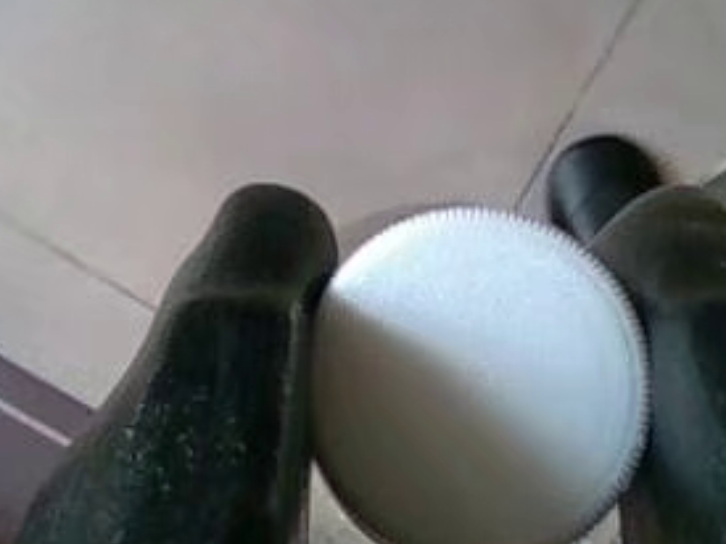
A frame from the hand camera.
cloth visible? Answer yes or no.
No.
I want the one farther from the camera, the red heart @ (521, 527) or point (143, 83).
The camera can't see the red heart from here.
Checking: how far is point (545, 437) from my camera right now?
The range from the camera to point (545, 437) is 0.079 m.
